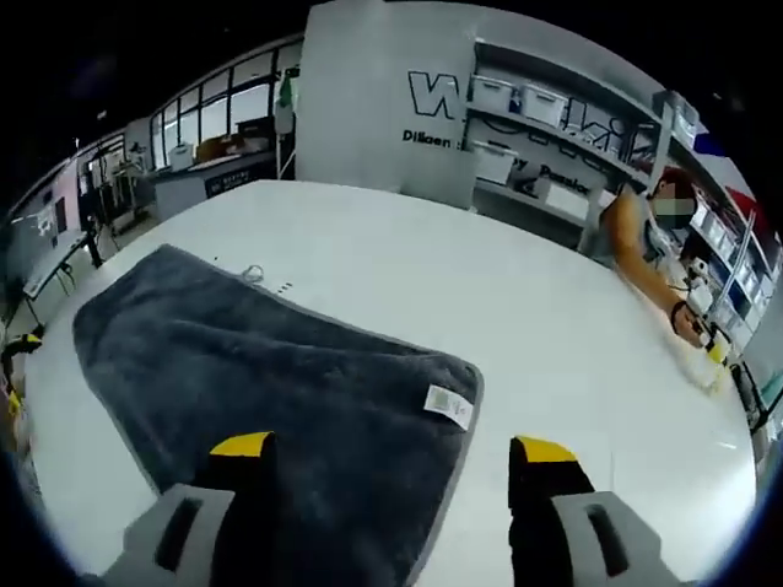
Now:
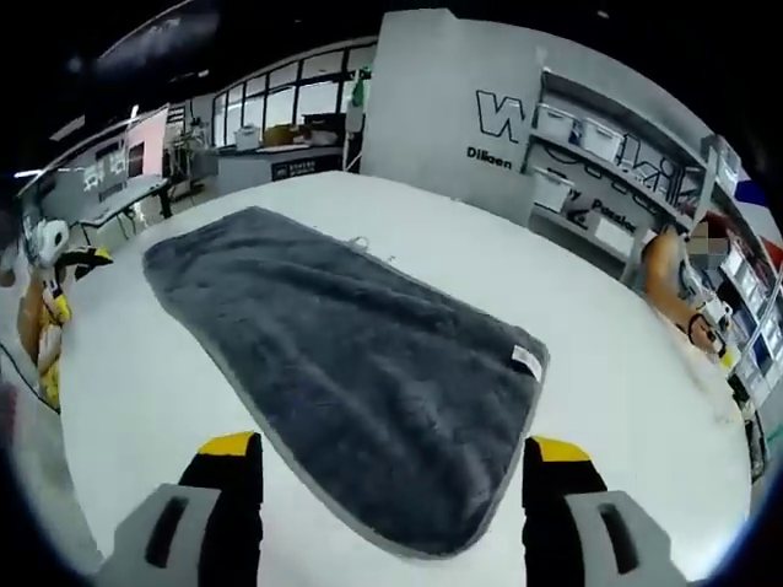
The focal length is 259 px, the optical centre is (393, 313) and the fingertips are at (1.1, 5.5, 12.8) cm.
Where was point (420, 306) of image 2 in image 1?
[299, 355]
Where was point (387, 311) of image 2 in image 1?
[267, 366]
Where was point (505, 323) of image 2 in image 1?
[421, 352]
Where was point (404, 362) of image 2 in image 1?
[282, 434]
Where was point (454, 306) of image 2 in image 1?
[349, 344]
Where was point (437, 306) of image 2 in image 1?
[322, 351]
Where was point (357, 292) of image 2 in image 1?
[235, 349]
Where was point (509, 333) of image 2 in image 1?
[424, 369]
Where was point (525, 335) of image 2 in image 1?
[448, 366]
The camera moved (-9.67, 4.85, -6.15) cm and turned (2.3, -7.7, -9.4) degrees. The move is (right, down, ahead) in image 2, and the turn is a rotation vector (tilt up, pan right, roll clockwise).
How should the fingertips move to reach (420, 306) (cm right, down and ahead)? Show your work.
In image 1: (299, 355)
Lens distortion: small
Without the rotation = (299, 355) rotated by (-2.3, 7.7, 9.4) degrees = (330, 351)
Disparity in x = 330 - 420 = -90 px
Pixels from centre = 330 - 393 = -63 px
Depth = (focal length × move right - pixels from centre × move ahead) / disparity = (259 × (-9.67) - (-63) × (-6.15)) / (-90) = (-2504.53 - 387.45) / (-90) = -2891.98 / (-90) = 32.1 cm
Right of the camera = (x - centre x) × depth / focal length = (420 - 393) × 32.1 / 259 = 3.3 cm
Down from the camera = (y - centre y) × depth / focal length = (306 - 313) × 32.1 / 259 = -0.9 cm
Offset = (right, down, depth) - fingertips = (3.3, -0.9, 32.1) - (1.1, 5.5, 12.8) = (2.2, -6.4, 19.3) cm
Between the fingers? no
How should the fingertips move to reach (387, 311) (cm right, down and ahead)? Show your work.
In image 1: (267, 366)
Lens distortion: too large to triangulate
Depth by eye ≈ 32.1 cm
Right of the camera = (x - centre x) × depth / focal length = (387 - 393) × 32.1 / 259 = -0.7 cm
Down from the camera = (y - centre y) × depth / focal length = (311 - 313) × 32.1 / 259 = -0.2 cm
Offset = (right, down, depth) - fingertips = (-0.7, -0.2, 32.1) - (1.1, 5.5, 12.8) = (-1.8, -5.7, 19.3) cm
Between the fingers? no
